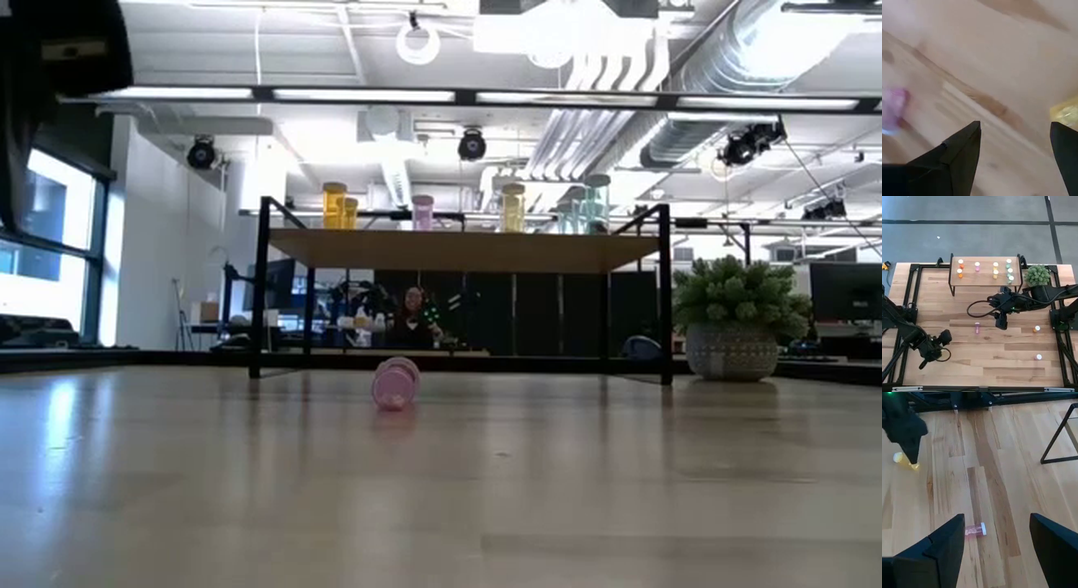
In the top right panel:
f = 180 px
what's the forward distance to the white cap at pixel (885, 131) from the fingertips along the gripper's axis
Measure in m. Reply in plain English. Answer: The white cap at pixel (885, 131) lies ahead of the gripper tips, along the gripper axis, by 0.140 m.
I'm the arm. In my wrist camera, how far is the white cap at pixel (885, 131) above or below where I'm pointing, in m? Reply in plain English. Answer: The TCP, moving up or down in the tool frame to center on the white cap at pixel (885, 131), needs to go 0.084 m down.
